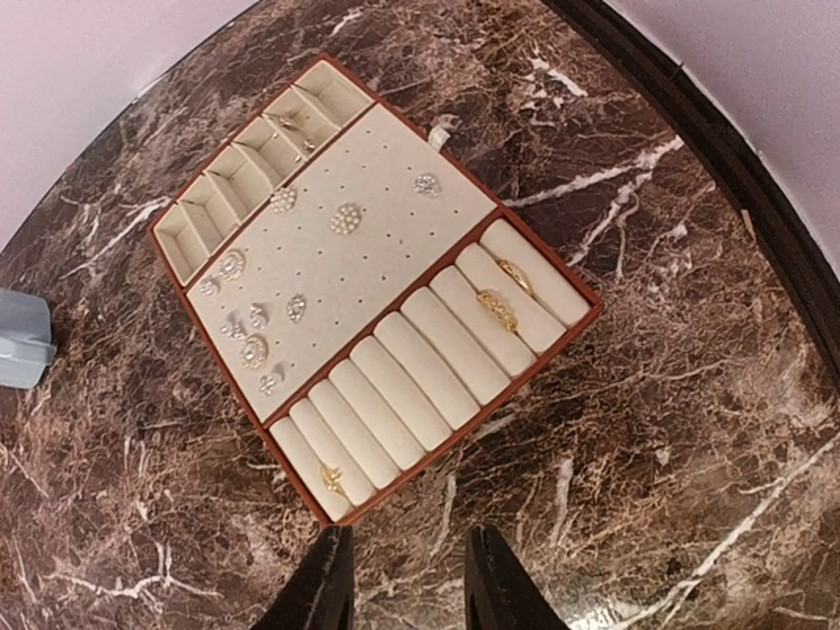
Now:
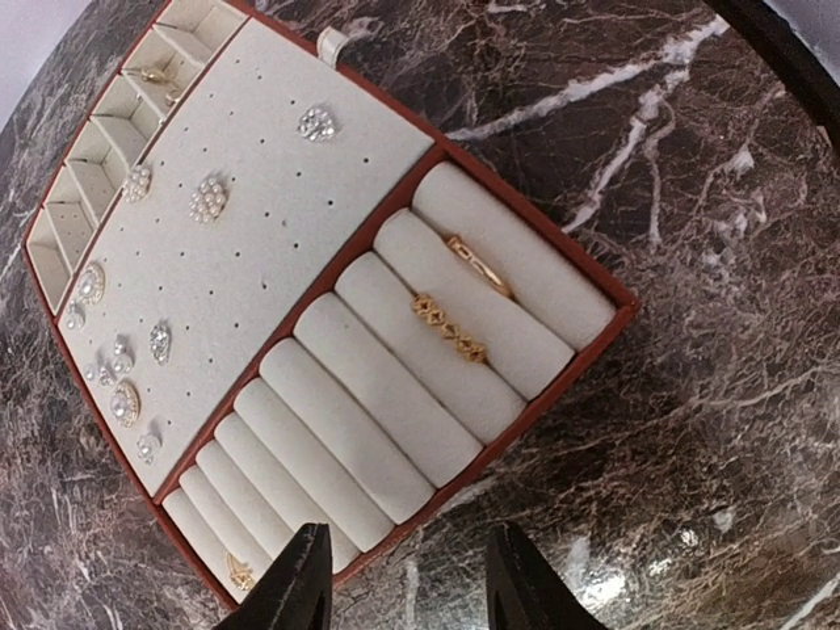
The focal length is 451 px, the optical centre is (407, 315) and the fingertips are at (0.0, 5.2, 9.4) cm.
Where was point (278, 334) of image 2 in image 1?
[390, 308]
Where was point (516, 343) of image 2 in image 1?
[533, 322]
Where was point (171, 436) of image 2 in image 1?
[292, 375]
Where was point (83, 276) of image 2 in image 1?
[225, 258]
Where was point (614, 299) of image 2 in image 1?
[590, 301]
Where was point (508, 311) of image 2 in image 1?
[531, 305]
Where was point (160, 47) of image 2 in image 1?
[293, 103]
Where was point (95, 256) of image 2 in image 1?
[236, 246]
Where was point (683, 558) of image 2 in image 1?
[636, 481]
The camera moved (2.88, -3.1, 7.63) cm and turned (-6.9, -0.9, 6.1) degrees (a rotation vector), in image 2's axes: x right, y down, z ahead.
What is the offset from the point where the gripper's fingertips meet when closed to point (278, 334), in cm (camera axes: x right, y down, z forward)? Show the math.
In image 1: (390, 308)
Lens distortion: small
Corrected for the turn = (390, 308) rotated by (6.9, 0.9, -6.1) degrees = (393, 255)
Shift in x = 393 - 278 = 115 px
Pixels from centre = 393 - 407 = -14 px
Depth = (focal length * move right - pixels from centre * move ahead) / shift = (451 * 2.88 - (-14) * 7.63) / 115 = (1298.88 - (-106.82)) / 115 = 1405.7 / 115 = 12.2 cm
Right of the camera = (x - centre x) * depth / focal length = (278 - 407) * 12.2 / 451 = -3.5 cm
Down from the camera = (y - centre y) * depth / focal length = (334 - 315) * 12.2 / 451 = 0.5 cm
Offset = (right, down, depth) - fingertips = (-3.5, 0.5, 12.2) - (0.0, 5.2, 9.4) = (-3.5, -4.7, 2.8) cm
Is that point where the fingertips would close? no
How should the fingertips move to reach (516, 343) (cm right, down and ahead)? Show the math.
In image 1: (533, 322)
Lens distortion: small
Corrected for the turn = (533, 322) rotated by (6.9, 0.9, -6.1) degrees = (539, 254)
Shift in y = 254 - 343 = -89 px
Pixels from centre = 254 - 315 = -61 px
Depth = (focal length * move down - pixels from centre * move ahead) / shift = (451 * (-3.1) - (-61) * 7.63) / (-89) = (-1398.1 - (-465.43)) / (-89) = -932.67 / (-89) = 10.5 cm
Right of the camera = (x - centre x) * depth / focal length = (516 - 407) * 10.5 / 451 = 2.5 cm
Down from the camera = (y - centre y) * depth / focal length = (343 - 315) * 10.5 / 451 = 0.7 cm
Offset = (right, down, depth) - fingertips = (2.5, 0.7, 10.5) - (0.0, 5.2, 9.4) = (2.5, -4.5, 1.1) cm
Is that point where the fingertips would close? no
